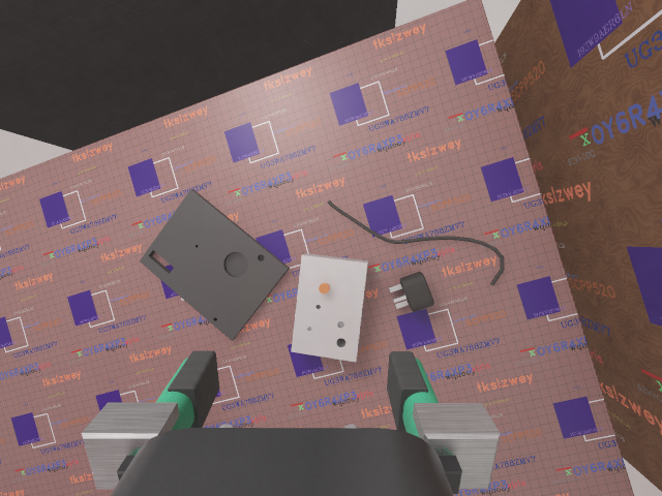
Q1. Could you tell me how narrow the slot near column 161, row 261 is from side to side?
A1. 1.2 cm

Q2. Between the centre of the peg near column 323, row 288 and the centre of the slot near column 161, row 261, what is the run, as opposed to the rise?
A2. 23.7 cm

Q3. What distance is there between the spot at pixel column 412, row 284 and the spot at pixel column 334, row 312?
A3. 9.9 cm

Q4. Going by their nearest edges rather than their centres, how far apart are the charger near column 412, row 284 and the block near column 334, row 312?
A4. 2.9 cm

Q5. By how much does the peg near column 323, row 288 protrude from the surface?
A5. 1.0 cm

